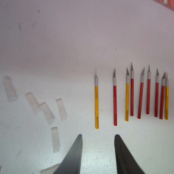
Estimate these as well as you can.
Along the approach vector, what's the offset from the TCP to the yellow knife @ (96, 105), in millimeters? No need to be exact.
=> 129 millimetres
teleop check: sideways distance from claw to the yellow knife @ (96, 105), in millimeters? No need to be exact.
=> 3 millimetres to the left
